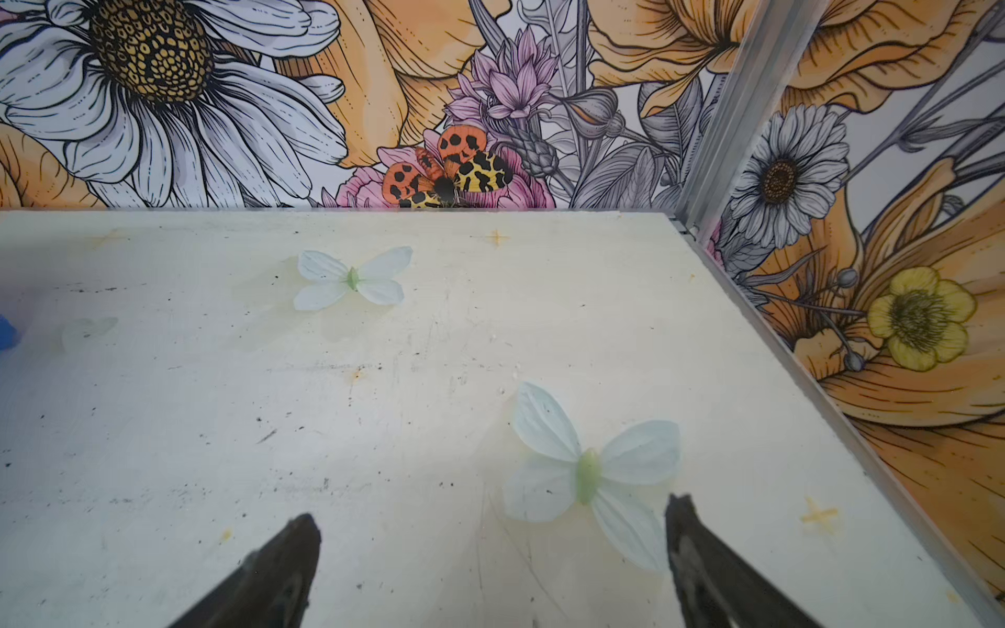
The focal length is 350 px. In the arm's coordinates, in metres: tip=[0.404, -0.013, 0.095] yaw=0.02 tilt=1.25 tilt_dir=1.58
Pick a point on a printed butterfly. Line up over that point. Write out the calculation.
Printed butterfly: pixel (466, 168)
Where the gripper would land: (484, 603)
Gap right in the picture ≈ -0.025 m
Gap up in the picture ≈ 0.384 m
Picture right, in the arm's axes = (cos(yaw), sin(yaw)) = (cos(0.02), sin(0.02)) = (1.000, 0.020)
Picture up, in the arm's axes = (-sin(yaw), cos(yaw)) = (-0.020, 1.000)
Move = gap right · picture right + gap up · picture up = -0.025 · (1.000, 0.020) + 0.384 · (-0.020, 1.000) = (-0.033, 0.384) m
New position = tip + move = (0.404, -0.013) + (-0.033, 0.384) = (0.371, 0.371) m
Length of the move = √((-0.033)² + 0.384²) = 0.385 m
Lined up before the move (within 0.02 m)? 0.385 ≥ 0.02, so no
